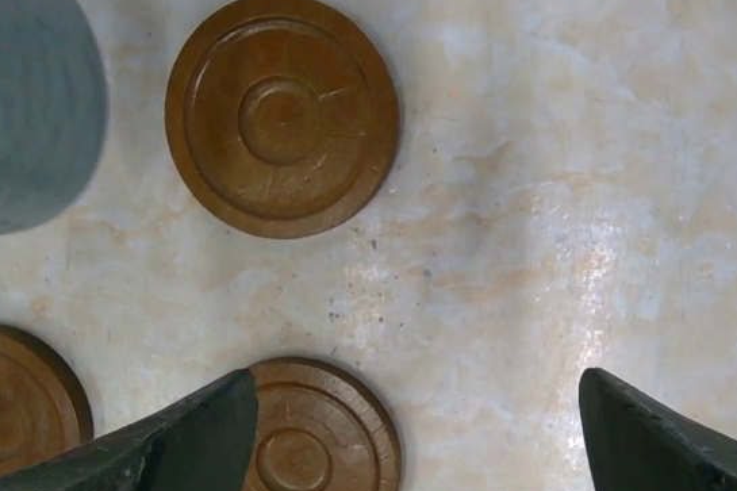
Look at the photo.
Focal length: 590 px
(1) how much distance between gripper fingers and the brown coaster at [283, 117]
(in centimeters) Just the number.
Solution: 17.4
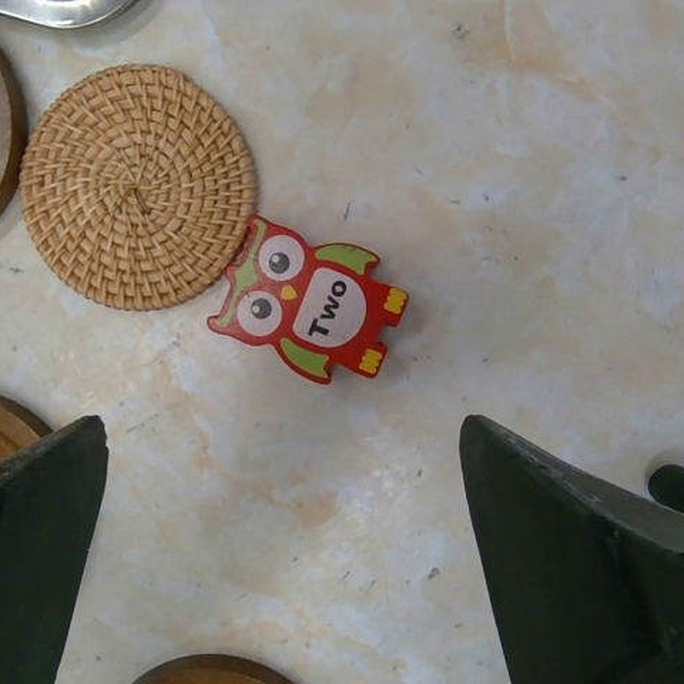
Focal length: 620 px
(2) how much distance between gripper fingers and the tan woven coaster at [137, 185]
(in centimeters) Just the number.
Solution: 14.8
